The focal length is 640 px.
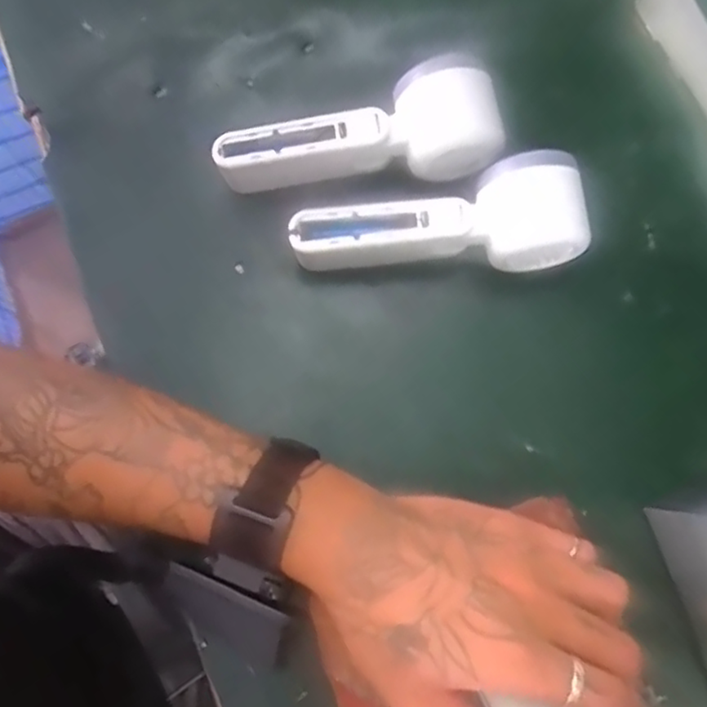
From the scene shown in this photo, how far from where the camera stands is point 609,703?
0.848 feet

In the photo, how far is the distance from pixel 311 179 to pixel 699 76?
0.845ft

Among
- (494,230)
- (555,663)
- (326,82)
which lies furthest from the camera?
(326,82)

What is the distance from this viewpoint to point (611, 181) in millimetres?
398

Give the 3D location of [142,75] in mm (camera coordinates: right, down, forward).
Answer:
(-136, -179, 409)

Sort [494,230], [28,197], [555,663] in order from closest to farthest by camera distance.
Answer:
[555,663] < [494,230] < [28,197]

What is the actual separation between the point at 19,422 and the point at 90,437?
33 millimetres

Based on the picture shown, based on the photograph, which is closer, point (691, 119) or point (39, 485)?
point (39, 485)

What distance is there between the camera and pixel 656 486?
36.7 centimetres

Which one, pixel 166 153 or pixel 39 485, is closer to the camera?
pixel 39 485

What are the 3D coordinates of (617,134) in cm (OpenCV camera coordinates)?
(16.7, -13.8, 40.2)

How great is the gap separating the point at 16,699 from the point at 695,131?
57.1cm

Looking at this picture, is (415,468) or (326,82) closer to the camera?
(415,468)

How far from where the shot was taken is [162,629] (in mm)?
472

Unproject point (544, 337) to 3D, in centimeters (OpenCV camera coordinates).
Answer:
(11.6, -1.0, 38.6)

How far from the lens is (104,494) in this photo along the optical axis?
298mm

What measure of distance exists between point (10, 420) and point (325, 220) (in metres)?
0.19

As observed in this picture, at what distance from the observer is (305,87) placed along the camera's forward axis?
1.436 ft

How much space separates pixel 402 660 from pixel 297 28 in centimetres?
36.7

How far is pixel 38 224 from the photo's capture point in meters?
1.02

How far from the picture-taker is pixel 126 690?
18.11 inches

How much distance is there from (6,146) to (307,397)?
0.71m

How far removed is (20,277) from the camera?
1.07 metres
